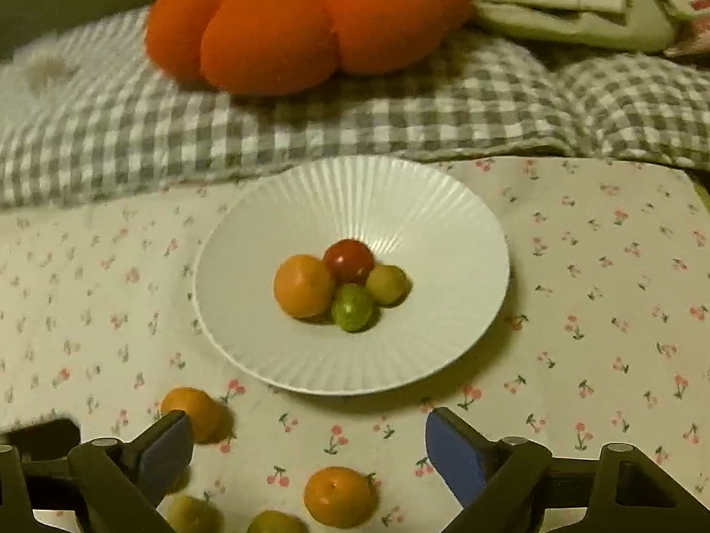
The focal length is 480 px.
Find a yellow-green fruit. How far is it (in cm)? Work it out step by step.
Pixel: (386, 282)
Endpoints: (373, 269), (402, 298)
Size in the image = sqrt((402 - 373)^2 + (298 - 269)^2) = 41 px
True size: about 2.8 cm
Distance = focal length * true size / size in the image = 480 * 2.8 / 41 = 32.8 cm
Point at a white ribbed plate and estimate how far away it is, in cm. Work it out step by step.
Pixel: (419, 221)
Endpoints: (195, 275), (508, 275)
Size in the image = 508 - 195 = 313 px
True size: about 21.0 cm
Distance = focal length * true size / size in the image = 480 * 21.0 / 313 = 32.2 cm
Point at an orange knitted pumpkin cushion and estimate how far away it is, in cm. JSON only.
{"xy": [375, 8], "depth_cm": 36.3}
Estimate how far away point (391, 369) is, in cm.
26.7
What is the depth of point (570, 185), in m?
0.36
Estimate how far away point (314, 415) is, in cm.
29.5
